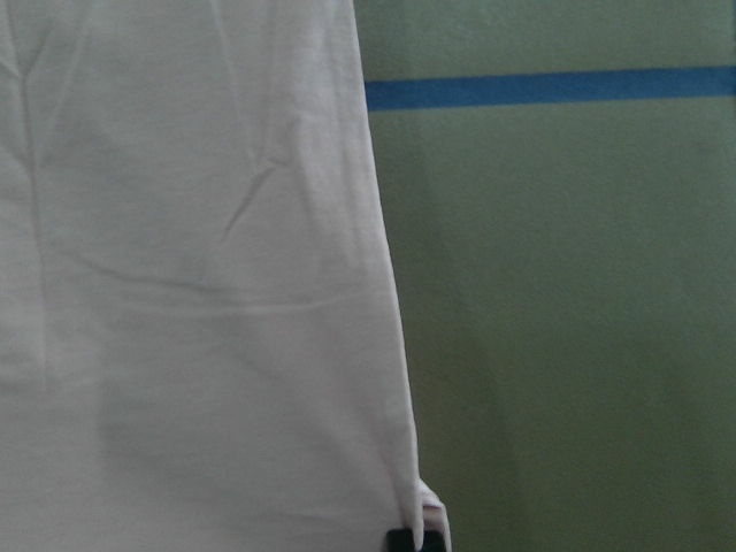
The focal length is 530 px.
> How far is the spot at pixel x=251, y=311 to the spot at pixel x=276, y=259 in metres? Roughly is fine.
approx 0.02 metres
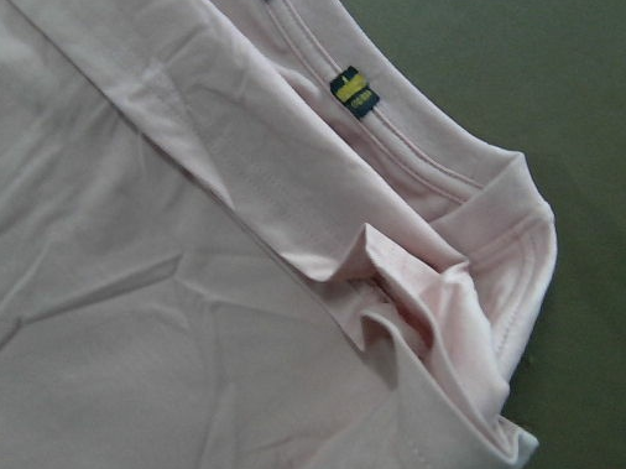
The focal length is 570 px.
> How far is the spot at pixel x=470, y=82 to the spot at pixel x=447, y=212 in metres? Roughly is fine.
approx 0.05 metres
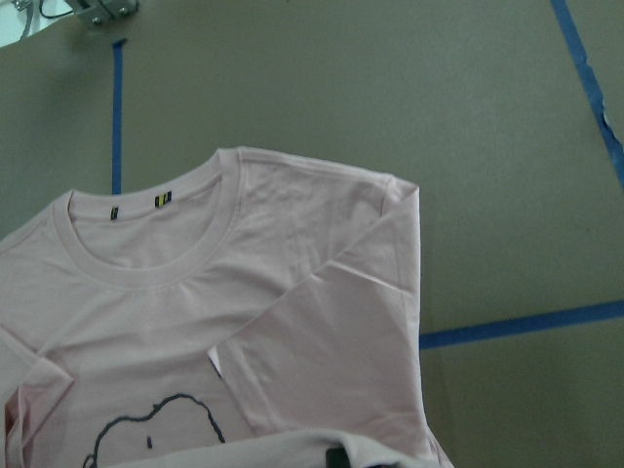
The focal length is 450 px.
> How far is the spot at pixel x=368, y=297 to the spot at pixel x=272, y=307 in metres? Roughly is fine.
approx 0.07 metres
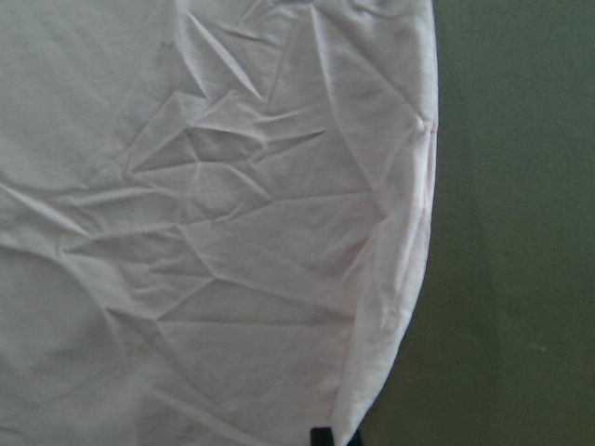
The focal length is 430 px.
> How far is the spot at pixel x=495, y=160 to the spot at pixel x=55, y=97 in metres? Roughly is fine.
approx 0.20 metres
